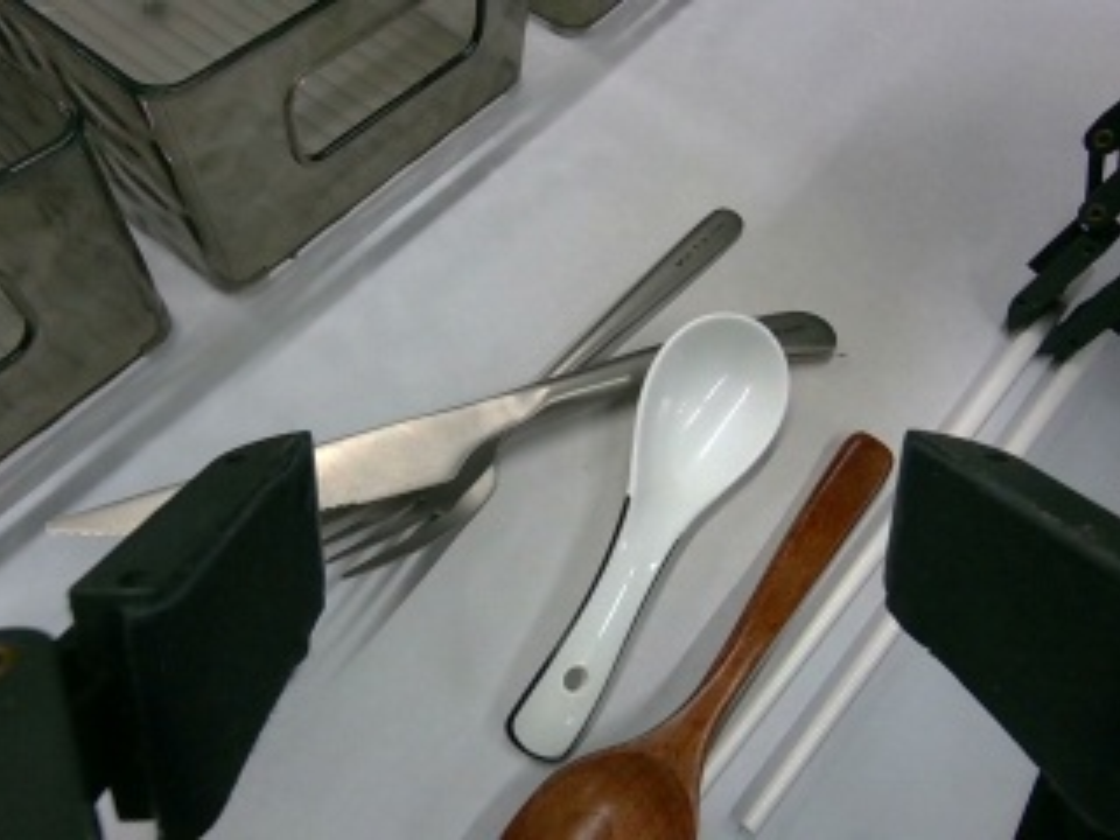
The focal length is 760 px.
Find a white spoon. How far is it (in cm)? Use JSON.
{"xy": [712, 404], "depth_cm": 22.4}
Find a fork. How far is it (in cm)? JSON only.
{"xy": [379, 533], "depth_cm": 20.3}
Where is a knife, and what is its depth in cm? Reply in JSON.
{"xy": [404, 456], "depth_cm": 20.4}
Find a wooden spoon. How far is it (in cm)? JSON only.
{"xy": [624, 792], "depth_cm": 17.3}
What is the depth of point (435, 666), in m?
0.194
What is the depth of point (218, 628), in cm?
7.3
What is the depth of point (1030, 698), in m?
0.076
